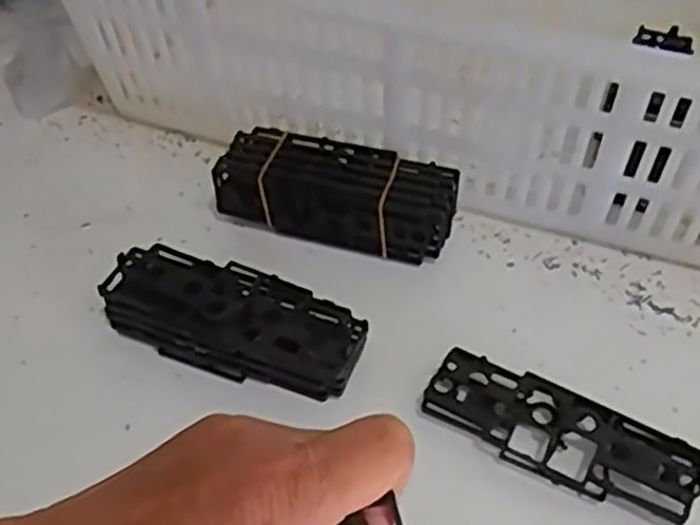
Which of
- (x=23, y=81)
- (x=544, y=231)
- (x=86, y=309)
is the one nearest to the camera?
(x=86, y=309)

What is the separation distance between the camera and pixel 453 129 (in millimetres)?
437

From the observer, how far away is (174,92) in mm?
529

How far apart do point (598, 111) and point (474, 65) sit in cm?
6.3

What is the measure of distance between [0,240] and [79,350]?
8.6cm

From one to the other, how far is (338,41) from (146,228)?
0.156 metres

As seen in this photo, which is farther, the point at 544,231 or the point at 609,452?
the point at 544,231

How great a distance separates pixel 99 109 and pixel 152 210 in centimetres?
12.3

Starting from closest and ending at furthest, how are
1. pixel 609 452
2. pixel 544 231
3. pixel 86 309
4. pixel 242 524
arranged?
pixel 242 524 → pixel 609 452 → pixel 86 309 → pixel 544 231

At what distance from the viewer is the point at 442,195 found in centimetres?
43.6

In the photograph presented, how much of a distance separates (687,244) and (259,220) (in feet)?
0.772

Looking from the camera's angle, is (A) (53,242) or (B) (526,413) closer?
(B) (526,413)

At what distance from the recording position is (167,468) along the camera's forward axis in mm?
219

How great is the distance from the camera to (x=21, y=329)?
16.44 inches

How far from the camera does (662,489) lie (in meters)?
0.345

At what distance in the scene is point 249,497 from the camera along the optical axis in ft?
0.657

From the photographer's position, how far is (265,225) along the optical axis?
0.460 m

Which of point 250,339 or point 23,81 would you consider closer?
point 250,339

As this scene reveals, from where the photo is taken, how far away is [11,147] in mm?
523

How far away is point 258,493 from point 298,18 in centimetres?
27.8

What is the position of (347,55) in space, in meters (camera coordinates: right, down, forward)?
(-0.001, -0.108, 0.423)

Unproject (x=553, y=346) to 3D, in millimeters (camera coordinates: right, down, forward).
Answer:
(105, 43, 415)

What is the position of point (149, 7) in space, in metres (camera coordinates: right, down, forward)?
(-0.110, -0.139, 0.441)
